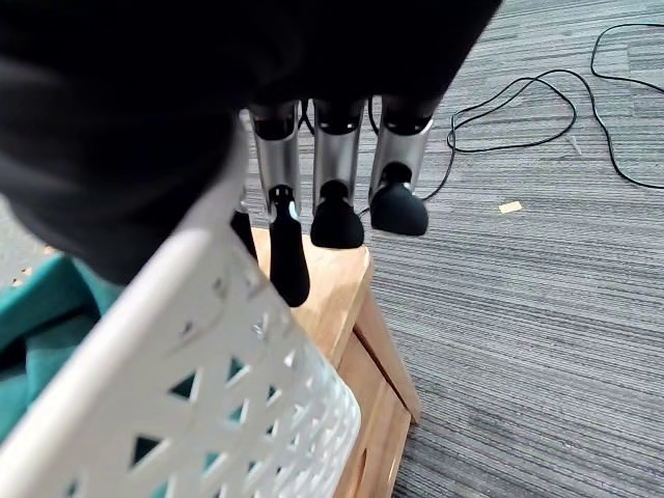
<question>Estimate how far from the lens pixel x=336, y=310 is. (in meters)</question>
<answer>About 0.206 meters from the camera.</answer>
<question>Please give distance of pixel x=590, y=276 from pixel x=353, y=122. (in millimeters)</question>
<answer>About 772 millimeters apart.</answer>
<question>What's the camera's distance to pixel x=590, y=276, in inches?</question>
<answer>About 26.1 inches.</answer>
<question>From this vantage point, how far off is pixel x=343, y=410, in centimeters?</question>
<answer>It's roughly 15.8 centimeters from the lens.</answer>
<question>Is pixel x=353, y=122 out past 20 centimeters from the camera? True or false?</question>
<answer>False</answer>
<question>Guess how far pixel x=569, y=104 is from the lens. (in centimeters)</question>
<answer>It's roughly 94.9 centimeters from the lens.</answer>
